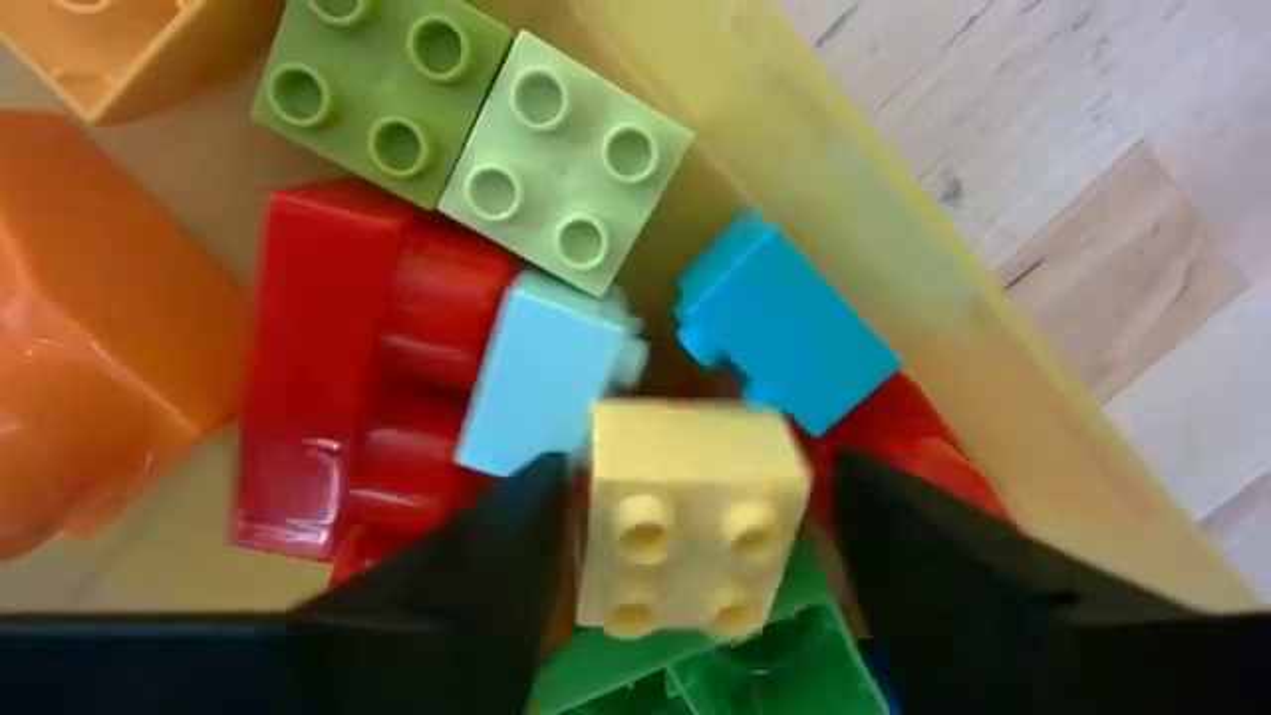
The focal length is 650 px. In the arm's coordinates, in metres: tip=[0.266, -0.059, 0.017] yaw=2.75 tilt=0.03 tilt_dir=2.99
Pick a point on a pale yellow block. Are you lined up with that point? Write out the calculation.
Pale yellow block: at (668, 521)
Spot straight below the gripper: (700, 476)
Offset right in the picture ≈ -0.007 m
Offset up in the picture ≈ 0.004 m
Picture right, in the arm's axes = (cos(yaw), sin(yaw)) = (cos(2.75), sin(2.75)) = (-0.924, 0.382)
Picture up, in the arm's axes = (-sin(yaw), cos(yaw)) = (-0.382, -0.924)
Move = offset right × picture right + offset up × picture up = -0.007 × (-0.924, 0.382) + 0.004 × (-0.382, -0.924) = (0.005, -0.006) m
New position = tip + move = (0.266, -0.059) + (0.005, -0.006) = (0.271, -0.065) m
Distance to move = √(0.005² + (-0.006)²) = 0.008 m
Lined up (within 0.02 m)? 0.008 < 0.02, so yes
